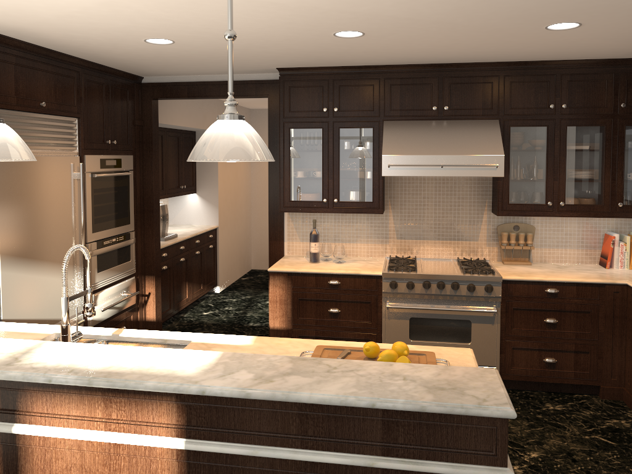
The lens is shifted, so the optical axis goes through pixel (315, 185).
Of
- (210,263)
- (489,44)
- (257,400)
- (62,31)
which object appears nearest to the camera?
(257,400)

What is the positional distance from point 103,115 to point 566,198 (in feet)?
12.7

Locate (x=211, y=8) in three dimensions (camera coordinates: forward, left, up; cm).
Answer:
(283, 54, 92)

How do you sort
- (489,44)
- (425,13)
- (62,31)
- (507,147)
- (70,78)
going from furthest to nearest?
(507,147)
(70,78)
(489,44)
(62,31)
(425,13)

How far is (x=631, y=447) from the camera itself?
3.43 metres

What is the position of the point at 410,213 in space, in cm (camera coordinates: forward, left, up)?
(489, -85, -25)

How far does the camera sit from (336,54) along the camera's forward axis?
4088 mm

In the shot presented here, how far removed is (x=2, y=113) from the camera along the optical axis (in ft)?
11.4

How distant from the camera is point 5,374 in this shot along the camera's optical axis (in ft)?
6.08

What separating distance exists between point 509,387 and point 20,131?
4.06 m

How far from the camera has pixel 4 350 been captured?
2.06 m

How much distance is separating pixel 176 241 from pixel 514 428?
3807 mm

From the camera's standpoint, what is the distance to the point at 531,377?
4202 millimetres

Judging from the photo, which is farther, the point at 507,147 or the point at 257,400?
the point at 507,147

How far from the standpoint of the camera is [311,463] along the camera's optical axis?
1.71 m

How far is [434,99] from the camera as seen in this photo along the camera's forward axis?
4512 millimetres

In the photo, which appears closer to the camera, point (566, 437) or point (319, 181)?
point (566, 437)

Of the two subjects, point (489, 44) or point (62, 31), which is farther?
point (489, 44)

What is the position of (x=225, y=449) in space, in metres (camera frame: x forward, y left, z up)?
(1.73, 0.29, -0.84)

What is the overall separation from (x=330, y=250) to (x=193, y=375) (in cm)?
299

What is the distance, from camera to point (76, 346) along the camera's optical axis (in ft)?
6.90

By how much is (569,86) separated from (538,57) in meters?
0.38

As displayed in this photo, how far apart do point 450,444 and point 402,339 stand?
2.74 m
